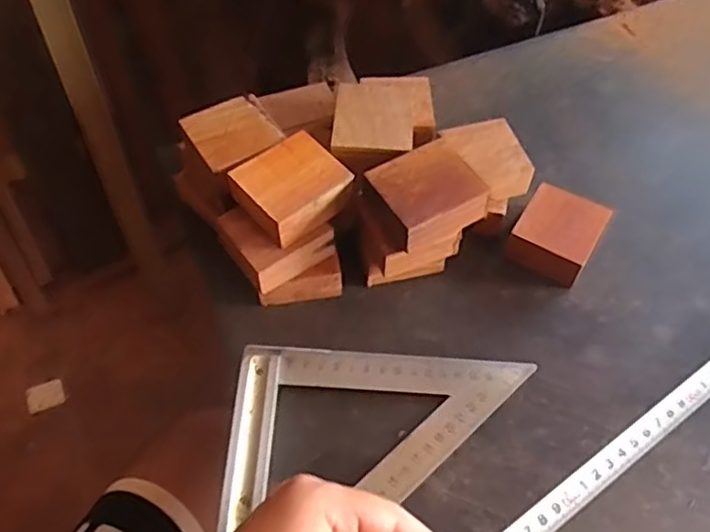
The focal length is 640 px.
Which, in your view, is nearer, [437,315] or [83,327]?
[437,315]

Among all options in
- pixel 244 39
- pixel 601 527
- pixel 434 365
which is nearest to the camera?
pixel 601 527

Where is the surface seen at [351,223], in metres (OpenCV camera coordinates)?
(-0.002, -0.031, 0.471)

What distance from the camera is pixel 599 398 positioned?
417 mm

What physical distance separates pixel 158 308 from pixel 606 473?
117.8cm

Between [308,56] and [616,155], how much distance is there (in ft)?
3.374

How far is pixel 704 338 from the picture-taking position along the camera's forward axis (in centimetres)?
43.2

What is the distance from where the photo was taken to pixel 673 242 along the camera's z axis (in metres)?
0.479

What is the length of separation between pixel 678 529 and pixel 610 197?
247 mm

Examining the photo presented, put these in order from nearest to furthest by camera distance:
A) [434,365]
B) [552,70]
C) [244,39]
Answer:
[434,365]
[552,70]
[244,39]

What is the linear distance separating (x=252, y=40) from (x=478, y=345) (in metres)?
1.072

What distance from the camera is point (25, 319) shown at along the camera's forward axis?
1431mm

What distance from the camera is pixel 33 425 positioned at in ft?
4.203

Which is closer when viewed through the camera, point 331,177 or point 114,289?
point 331,177

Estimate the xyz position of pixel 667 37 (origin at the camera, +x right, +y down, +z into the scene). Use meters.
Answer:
(0.306, -0.224, 0.624)

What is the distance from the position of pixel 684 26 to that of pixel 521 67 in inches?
7.24

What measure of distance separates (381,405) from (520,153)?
8.08 inches

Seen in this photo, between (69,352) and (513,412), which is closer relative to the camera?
(513,412)

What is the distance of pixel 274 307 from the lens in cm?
45.8

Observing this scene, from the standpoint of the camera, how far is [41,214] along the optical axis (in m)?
1.482

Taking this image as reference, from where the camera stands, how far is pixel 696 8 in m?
0.655

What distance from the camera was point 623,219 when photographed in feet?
1.609

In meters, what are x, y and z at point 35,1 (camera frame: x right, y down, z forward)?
(-0.439, -0.364, 0.885)
